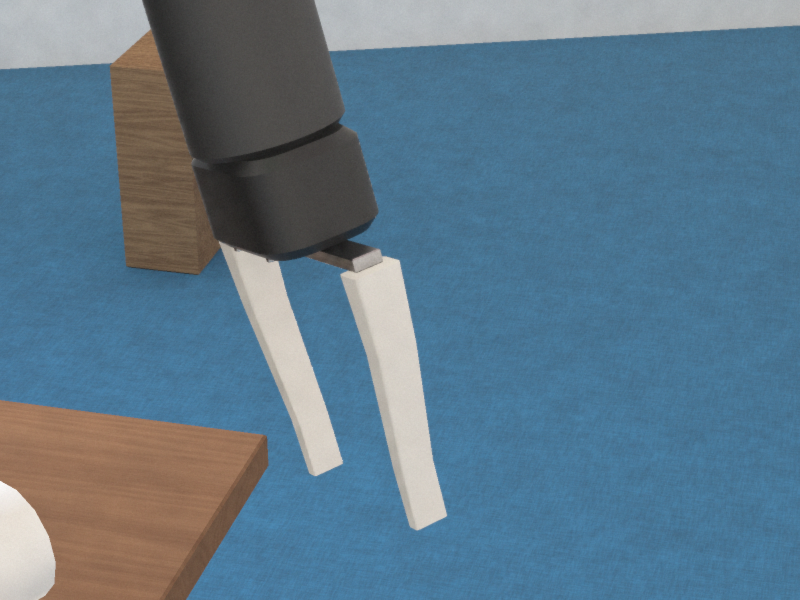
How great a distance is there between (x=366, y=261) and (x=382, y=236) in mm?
2656

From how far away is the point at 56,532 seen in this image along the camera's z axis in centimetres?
140.0

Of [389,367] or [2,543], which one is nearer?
[389,367]

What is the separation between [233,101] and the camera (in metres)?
0.81

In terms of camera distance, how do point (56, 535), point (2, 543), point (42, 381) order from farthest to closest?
point (42, 381) > point (56, 535) > point (2, 543)

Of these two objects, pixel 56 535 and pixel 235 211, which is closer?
pixel 235 211

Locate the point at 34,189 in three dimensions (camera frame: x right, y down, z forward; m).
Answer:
(-0.666, -0.201, 3.658)

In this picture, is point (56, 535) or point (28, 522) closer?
point (28, 522)

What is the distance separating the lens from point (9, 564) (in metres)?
1.18

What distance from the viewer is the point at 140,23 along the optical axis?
420.6 cm

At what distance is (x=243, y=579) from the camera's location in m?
2.56

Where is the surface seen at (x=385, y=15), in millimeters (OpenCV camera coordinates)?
(-31, -604, 4267)

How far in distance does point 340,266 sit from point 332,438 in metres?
0.15

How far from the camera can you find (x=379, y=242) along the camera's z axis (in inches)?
135.58

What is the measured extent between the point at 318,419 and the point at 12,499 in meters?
0.33

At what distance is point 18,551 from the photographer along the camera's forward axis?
3.883 feet

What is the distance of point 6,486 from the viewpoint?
3.965 feet

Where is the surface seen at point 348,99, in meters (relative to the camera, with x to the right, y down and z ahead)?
(-0.104, -0.403, 4.037)

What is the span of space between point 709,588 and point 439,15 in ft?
6.64

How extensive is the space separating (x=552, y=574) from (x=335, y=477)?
0.37 m

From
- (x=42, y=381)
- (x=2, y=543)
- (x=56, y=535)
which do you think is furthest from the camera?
(x=42, y=381)

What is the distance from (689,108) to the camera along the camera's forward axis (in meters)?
3.97

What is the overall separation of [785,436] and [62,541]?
1665mm
